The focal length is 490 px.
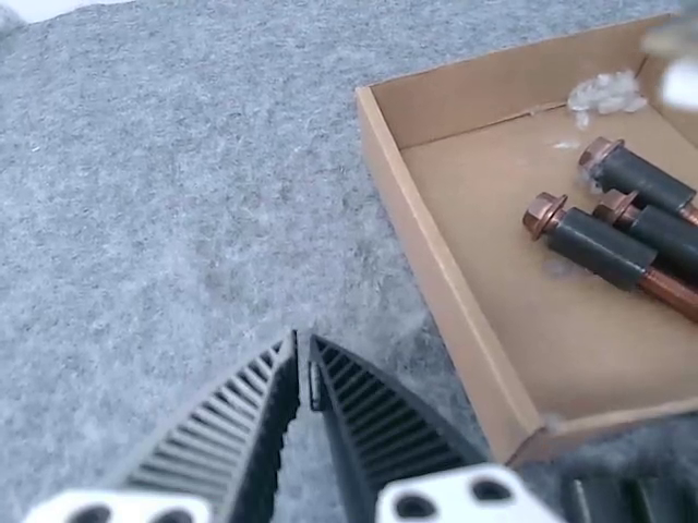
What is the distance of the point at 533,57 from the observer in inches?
9.39

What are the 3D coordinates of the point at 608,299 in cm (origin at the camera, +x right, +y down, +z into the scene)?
(10.9, 1.7, 20.3)

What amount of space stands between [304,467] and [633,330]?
136 mm

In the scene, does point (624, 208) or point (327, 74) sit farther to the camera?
point (327, 74)

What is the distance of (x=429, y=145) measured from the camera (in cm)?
26.6

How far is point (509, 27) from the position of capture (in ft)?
1.08

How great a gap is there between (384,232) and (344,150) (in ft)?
0.20

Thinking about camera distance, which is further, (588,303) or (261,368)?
(588,303)

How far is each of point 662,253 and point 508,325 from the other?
65mm

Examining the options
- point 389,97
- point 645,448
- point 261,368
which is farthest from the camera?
point 389,97

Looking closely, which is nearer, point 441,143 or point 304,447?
point 304,447

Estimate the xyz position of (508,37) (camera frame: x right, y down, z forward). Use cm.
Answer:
(11.0, -14.4, 32.4)

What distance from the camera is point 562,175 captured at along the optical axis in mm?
240

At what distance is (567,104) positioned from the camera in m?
0.26

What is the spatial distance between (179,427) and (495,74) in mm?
218

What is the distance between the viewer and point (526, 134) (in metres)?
0.26

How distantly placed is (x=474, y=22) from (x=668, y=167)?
0.17 meters

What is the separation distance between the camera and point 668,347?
0.614ft

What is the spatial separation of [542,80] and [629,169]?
68 mm

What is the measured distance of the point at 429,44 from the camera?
330mm

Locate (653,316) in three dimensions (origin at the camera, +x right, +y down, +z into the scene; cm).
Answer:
(12.3, 2.3, 19.5)

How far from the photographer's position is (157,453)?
0.09 metres

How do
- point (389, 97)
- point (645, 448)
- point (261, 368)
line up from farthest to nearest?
point (389, 97)
point (645, 448)
point (261, 368)
